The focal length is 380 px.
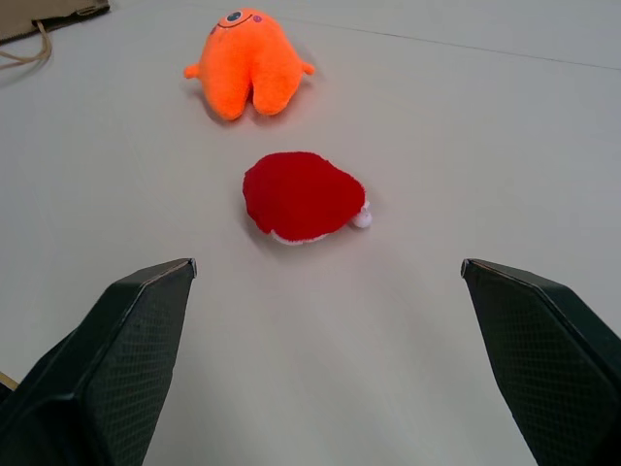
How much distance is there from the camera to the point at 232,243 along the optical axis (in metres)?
0.25

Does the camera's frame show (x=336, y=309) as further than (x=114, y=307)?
Yes

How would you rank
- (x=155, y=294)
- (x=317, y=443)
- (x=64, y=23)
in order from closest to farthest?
(x=155, y=294)
(x=317, y=443)
(x=64, y=23)

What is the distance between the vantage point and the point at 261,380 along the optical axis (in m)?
0.18

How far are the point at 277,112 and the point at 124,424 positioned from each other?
279 millimetres

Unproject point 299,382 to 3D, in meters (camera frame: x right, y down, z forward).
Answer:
(-0.003, 0.073, 0.184)

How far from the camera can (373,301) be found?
209 mm

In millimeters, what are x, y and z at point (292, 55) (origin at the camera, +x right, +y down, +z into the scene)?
(-10, -142, 310)

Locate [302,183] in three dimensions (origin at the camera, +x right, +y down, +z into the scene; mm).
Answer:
(-2, -28, 221)

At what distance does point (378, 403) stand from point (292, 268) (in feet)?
0.30

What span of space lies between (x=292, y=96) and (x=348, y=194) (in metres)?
0.17

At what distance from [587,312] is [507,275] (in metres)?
0.02

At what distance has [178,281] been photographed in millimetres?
91

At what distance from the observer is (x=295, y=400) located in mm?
178

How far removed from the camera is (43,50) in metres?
0.43

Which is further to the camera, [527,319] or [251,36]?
[251,36]

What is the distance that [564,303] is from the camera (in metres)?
0.07

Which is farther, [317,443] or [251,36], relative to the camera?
[251,36]

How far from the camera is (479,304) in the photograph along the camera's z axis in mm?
95

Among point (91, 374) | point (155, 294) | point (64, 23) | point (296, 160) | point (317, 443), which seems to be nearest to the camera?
point (91, 374)

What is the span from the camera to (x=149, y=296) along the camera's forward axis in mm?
74

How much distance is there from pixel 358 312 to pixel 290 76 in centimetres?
19.8

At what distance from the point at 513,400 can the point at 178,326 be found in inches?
2.95
